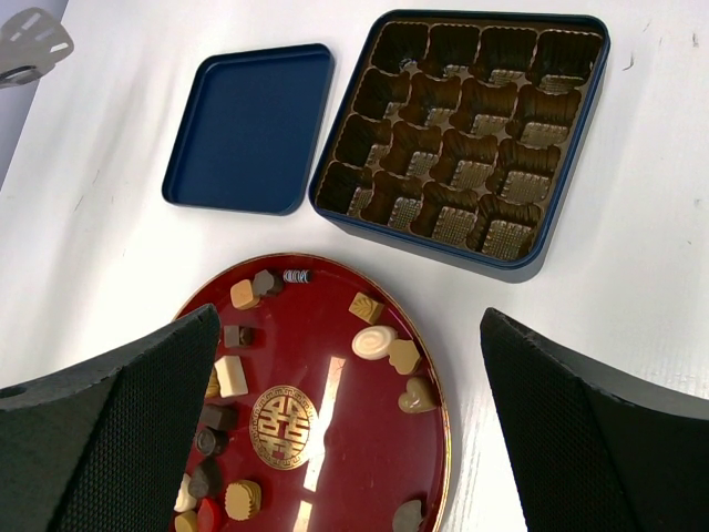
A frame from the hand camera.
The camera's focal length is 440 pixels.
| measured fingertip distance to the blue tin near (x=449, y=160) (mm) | 231 |
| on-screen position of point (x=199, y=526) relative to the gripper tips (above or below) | below |
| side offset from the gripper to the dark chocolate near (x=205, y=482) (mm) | left: 130 |
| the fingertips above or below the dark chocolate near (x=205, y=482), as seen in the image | above |
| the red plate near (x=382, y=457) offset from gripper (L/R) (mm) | right: 23 |
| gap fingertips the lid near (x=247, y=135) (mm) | 381 |
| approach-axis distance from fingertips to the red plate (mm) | 20 |
